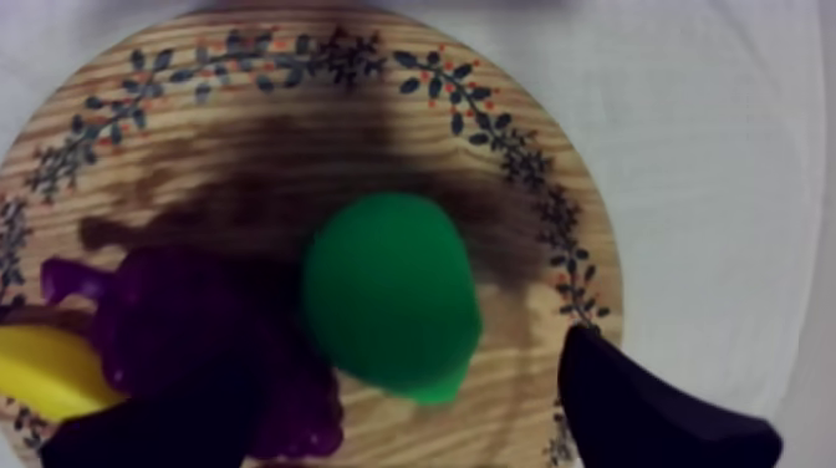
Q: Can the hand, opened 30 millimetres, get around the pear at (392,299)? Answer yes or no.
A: no
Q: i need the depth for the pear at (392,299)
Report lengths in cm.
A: 13.9 centimetres
